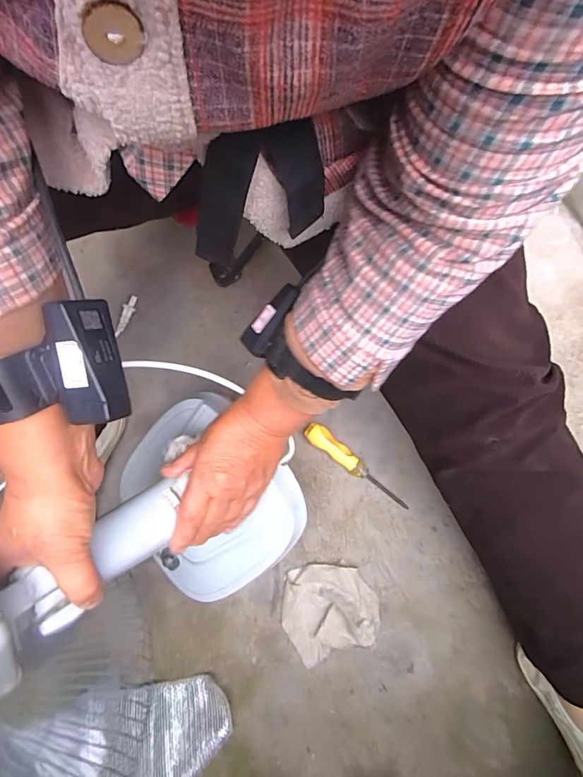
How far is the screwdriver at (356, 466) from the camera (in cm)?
59.0
